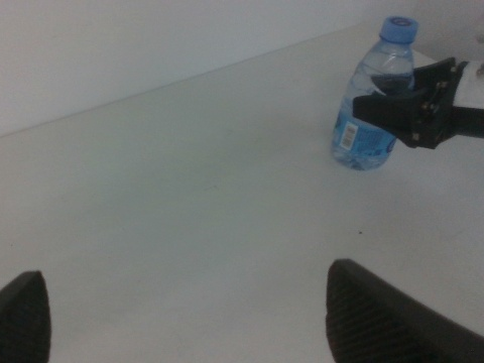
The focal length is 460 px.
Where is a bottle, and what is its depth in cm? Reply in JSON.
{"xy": [362, 142], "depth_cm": 50.3}
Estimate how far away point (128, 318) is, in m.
0.390
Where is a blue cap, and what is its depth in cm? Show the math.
Pixel: (397, 31)
Edges: (382, 25), (416, 34)
Apparent size = √((416 - 382)² + (34 - 25)²) = 35 px
True size ≈ 3.2 cm
Distance from the camera = focal length × true size / apparent size = 460 × 3.2 / 35 = 42.1 cm
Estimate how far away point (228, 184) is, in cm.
51.4
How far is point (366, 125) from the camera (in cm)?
48.5
